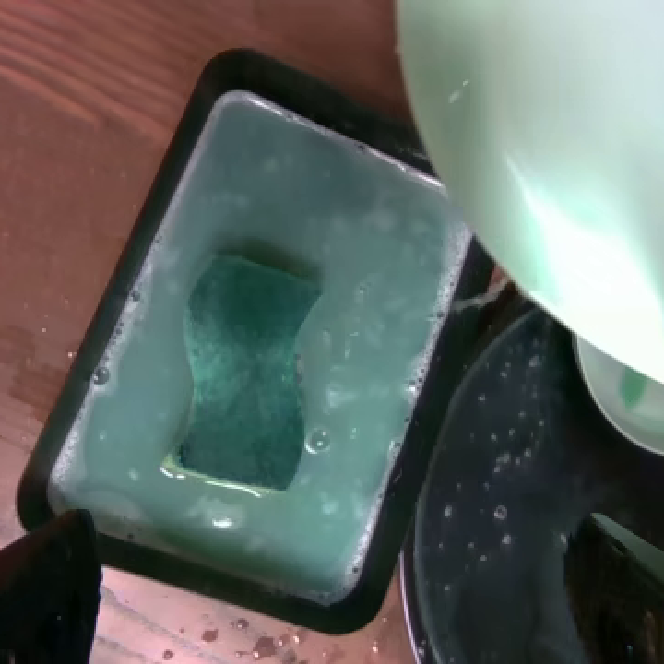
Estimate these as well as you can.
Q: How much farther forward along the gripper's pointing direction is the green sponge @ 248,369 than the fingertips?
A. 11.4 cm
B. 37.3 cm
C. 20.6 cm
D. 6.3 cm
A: C
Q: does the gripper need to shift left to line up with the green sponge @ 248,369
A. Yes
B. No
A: A
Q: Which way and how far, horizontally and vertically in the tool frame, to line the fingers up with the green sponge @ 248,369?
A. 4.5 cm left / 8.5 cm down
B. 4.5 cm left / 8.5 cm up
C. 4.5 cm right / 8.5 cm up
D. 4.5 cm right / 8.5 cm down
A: A
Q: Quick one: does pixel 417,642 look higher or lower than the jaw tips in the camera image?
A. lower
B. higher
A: A
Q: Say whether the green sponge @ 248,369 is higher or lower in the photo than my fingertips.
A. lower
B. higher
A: B
